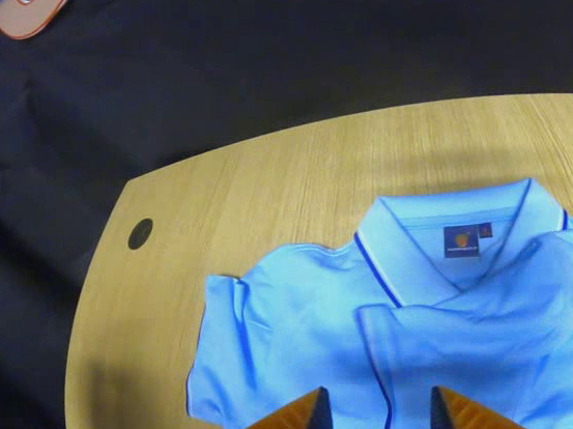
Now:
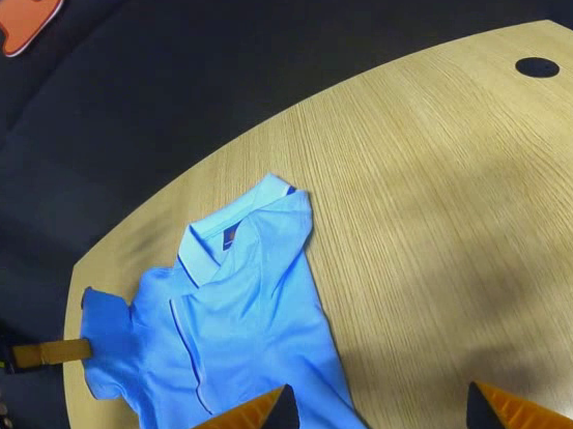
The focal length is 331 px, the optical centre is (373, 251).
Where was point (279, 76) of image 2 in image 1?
[541, 56]
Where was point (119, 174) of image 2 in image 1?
[260, 87]
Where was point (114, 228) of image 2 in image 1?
[207, 154]
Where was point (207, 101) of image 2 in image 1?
[448, 43]
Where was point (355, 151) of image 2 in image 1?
out of view
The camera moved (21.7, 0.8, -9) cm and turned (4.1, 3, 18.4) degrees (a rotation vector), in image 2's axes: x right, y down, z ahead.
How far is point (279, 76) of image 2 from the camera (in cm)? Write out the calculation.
In image 1: (541, 56)
Lens distortion: too large to triangulate
Depth ~ 38.6 cm
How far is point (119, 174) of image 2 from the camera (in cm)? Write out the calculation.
In image 1: (260, 87)
Lens distortion: too large to triangulate
Depth ~ 41.8 cm
